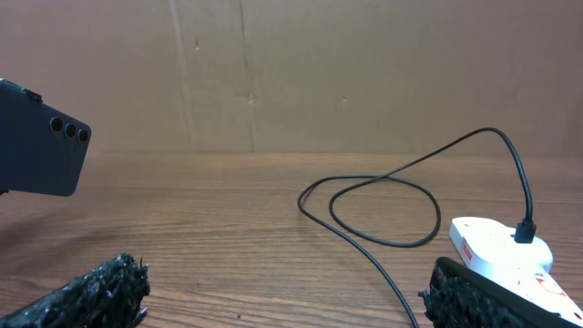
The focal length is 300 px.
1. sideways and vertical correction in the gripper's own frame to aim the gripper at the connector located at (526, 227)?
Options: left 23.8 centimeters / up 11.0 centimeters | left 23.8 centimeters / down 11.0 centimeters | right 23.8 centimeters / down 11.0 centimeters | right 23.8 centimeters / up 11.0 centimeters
right 23.8 centimeters / down 11.0 centimeters
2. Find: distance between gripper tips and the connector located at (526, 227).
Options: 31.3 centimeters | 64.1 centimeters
31.3 centimeters
